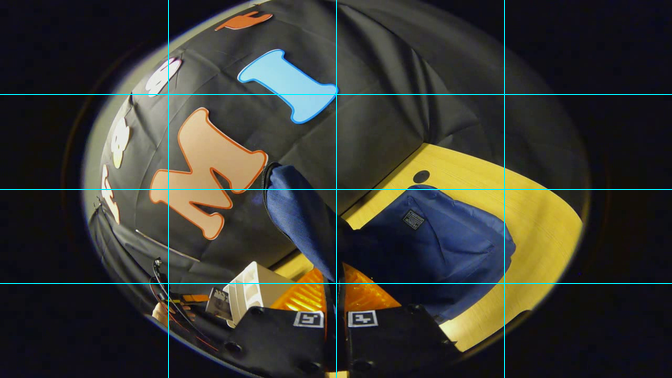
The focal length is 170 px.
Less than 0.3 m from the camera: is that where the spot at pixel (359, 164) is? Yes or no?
no
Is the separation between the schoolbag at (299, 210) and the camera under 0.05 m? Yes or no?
no
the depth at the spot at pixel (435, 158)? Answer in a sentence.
The picture puts the spot at pixel (435, 158) at a depth of 0.427 m.
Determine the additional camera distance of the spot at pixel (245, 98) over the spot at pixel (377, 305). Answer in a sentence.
The spot at pixel (245, 98) sits deeper in the scene than the spot at pixel (377, 305), by 0.224 m.
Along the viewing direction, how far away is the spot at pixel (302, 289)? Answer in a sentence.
The estimated depth of the spot at pixel (302, 289) from the camera is 0.096 m.
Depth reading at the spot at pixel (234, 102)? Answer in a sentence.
The distance between the camera and the spot at pixel (234, 102) comes out to 0.296 m.
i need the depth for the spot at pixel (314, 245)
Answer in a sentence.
In camera coordinates, the spot at pixel (314, 245) has a depth of 0.107 m.
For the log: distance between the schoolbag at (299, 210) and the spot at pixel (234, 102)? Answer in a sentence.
distance from the schoolbag at (299, 210) to the spot at pixel (234, 102) is roughly 0.392 m
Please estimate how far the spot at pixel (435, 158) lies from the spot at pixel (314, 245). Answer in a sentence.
The estimated distance from the spot at pixel (314, 245) to the spot at pixel (435, 158) is 0.470 m.
